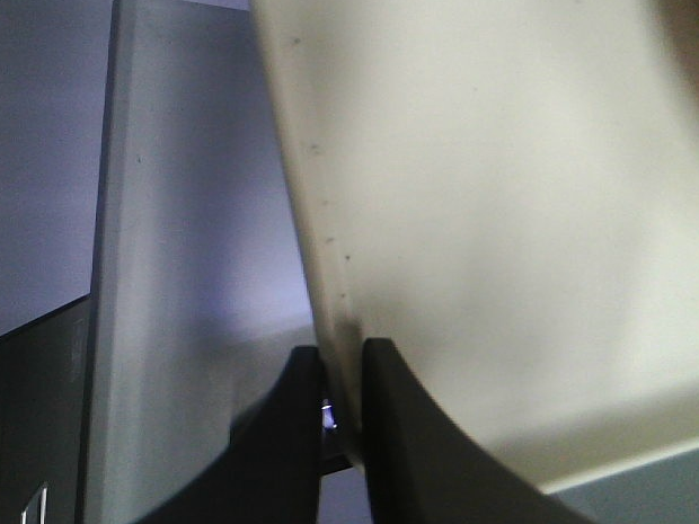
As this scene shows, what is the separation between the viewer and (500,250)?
0.465 ft

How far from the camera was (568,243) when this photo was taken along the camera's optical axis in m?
0.146

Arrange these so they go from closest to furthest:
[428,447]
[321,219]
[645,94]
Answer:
[428,447]
[321,219]
[645,94]

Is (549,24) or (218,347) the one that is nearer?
(549,24)

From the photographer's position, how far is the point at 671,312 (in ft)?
0.495

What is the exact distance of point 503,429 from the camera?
14.2 centimetres

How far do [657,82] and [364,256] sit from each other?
98 mm

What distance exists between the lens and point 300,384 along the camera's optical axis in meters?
0.095

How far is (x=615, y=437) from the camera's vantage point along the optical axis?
14.6 cm

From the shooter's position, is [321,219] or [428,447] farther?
[321,219]

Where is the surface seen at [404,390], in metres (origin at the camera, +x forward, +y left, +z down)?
(0.094, -0.009, 0.021)

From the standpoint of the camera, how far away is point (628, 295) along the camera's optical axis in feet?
0.488

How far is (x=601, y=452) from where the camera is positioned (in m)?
0.145

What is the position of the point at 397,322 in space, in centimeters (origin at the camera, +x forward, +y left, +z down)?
(13.6, -1.2, 1.5)

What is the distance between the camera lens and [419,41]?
14.1 centimetres

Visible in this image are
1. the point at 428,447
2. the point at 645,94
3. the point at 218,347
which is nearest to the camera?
the point at 428,447

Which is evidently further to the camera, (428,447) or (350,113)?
(350,113)

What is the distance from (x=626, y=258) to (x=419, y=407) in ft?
0.291

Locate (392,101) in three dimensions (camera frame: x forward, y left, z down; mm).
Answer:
(139, -11, -40)

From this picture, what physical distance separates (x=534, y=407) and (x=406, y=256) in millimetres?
51

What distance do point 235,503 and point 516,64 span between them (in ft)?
0.416
